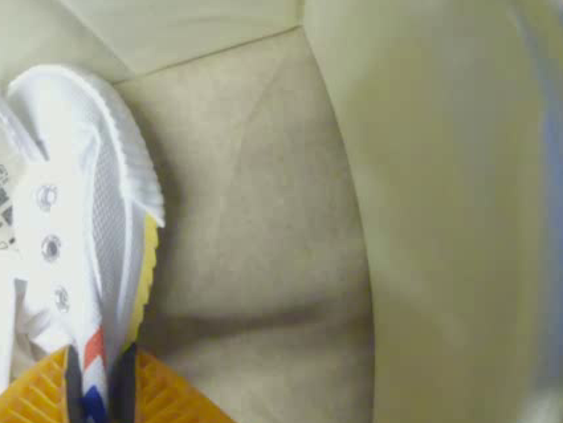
<question>distance camera the spot at 358,202
Answer in cm. Round it.</question>
<answer>Approx. 21 centimetres</answer>
<question>distance camera the spot at 286,228
Answer in cm. Round it.</question>
<answer>Approx. 21 centimetres</answer>
<question>distance camera the spot at 247,86
Answer in cm. Round it.</question>
<answer>Approx. 21 centimetres</answer>
<question>distance camera the spot at 323,321
Answer in cm. Round it.</question>
<answer>Approx. 22 centimetres</answer>
<question>distance camera the spot at 260,253
Answer in cm. Round it.</question>
<answer>Approx. 21 centimetres</answer>
<question>distance camera the spot at 162,300
Answer in cm. Round it.</question>
<answer>Approx. 22 centimetres</answer>
<question>Does the spot at 243,383 fall at a range of less than 10 centimetres from the camera? Write 1 for yes and 0 for no.</question>
<answer>0</answer>
<question>How far from the spot at 260,253 is the spot at 358,202? Answer in cm. Round it.</question>
<answer>Approx. 6 centimetres</answer>
